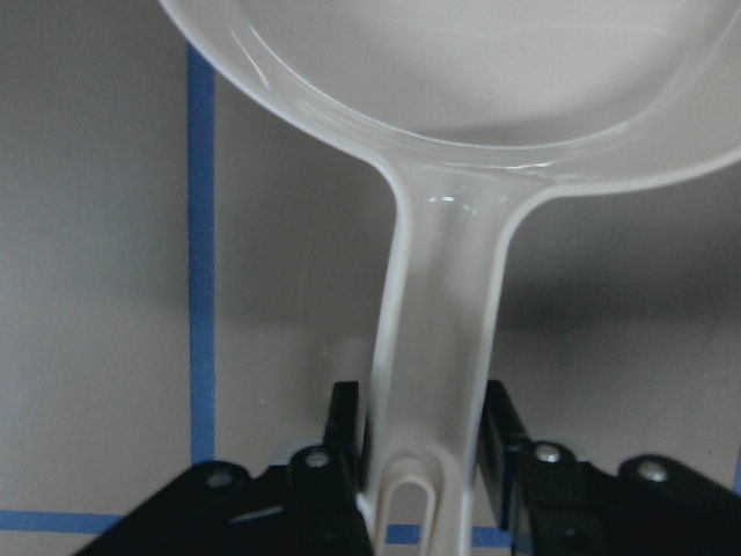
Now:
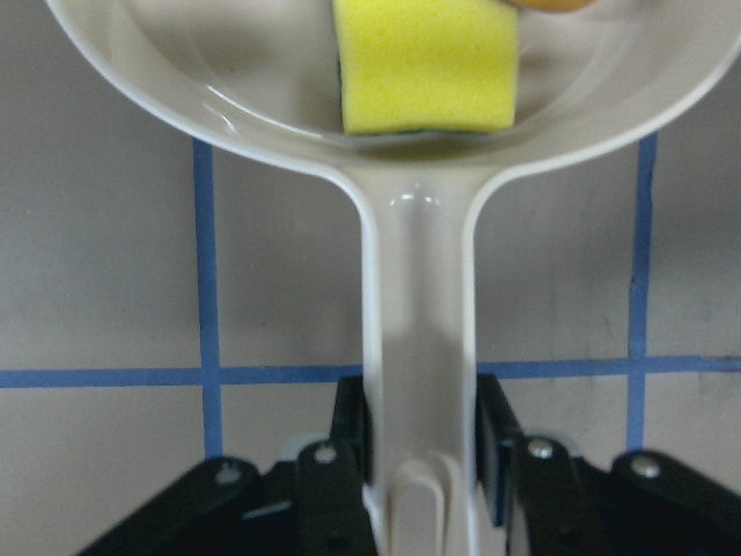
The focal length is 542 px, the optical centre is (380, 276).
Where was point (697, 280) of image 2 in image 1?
out of view
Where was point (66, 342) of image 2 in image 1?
[17, 473]
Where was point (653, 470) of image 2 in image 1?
on the gripper
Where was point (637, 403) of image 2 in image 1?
out of view
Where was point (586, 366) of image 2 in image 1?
hidden
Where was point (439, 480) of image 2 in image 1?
moved
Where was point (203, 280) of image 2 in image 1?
[194, 409]
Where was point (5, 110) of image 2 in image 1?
out of view
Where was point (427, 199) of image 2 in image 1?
moved
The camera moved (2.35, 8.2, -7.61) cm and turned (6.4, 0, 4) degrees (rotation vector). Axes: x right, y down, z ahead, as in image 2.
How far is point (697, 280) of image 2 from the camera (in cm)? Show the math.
In image 1: out of view, so can't triangulate
Estimated depth ≈ 30.5 cm
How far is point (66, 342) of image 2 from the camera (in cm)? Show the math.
In image 1: (17, 473)
Lens distortion: small
Without the rotation = (17, 473) rotated by (-6.4, 0, -4) degrees = (16, 572)
Disparity in y = 572 - 342 = 230 px
Pixels from centre = 572 - 276 = 296 px
Depth = (focal length · move down - pixels from centre · move ahead) / disparity = (542 · 8.2 - 296 · (-7.61)) / 230 = (4444.4 - (-2252.56)) / 230 = 6696.96 / 230 = 29.1 cm
